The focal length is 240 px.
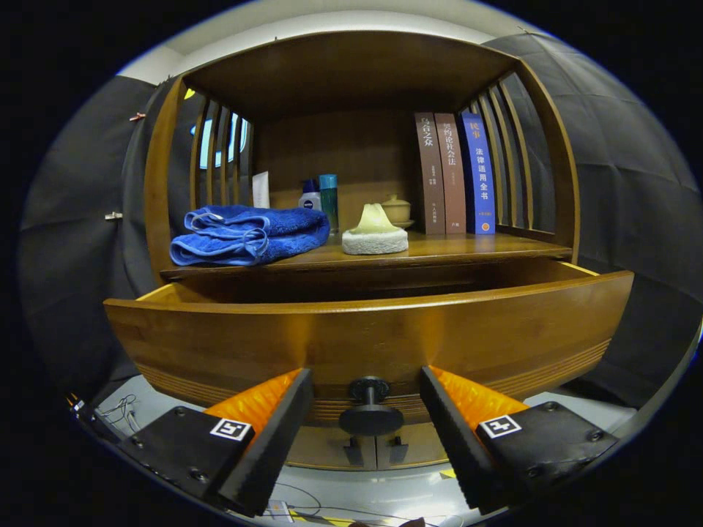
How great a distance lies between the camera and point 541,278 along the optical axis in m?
0.241

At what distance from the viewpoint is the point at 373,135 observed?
0.503 m

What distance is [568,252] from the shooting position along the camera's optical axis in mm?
206

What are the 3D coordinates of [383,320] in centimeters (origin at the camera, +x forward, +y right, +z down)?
(13.2, 1.8, 3.7)

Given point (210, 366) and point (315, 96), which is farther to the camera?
point (315, 96)

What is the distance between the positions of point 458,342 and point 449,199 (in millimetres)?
326

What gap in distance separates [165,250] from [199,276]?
0.080 metres

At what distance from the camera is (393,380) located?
0.138m

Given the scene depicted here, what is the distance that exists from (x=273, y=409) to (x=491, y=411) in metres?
0.101

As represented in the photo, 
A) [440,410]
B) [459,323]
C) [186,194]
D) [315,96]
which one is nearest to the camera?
[440,410]

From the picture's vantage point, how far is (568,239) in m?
0.210

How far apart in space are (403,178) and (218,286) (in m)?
0.462

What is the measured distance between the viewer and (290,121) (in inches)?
19.76

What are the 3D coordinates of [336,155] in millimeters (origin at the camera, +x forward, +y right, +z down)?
(521, -40, -297)

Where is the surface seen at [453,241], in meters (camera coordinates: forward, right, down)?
(0.307, 0.139, -0.035)

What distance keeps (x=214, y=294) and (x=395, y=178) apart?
1.526 ft

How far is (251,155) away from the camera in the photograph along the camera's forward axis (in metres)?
0.507

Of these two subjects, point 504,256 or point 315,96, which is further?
point 315,96

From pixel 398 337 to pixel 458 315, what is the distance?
0.039 metres

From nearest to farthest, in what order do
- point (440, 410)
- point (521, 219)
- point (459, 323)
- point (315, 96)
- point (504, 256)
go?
point (440, 410)
point (459, 323)
point (504, 256)
point (521, 219)
point (315, 96)

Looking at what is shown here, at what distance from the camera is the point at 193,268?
0.239 m

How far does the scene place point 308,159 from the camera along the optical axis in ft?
1.726

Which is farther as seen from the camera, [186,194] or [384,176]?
[186,194]
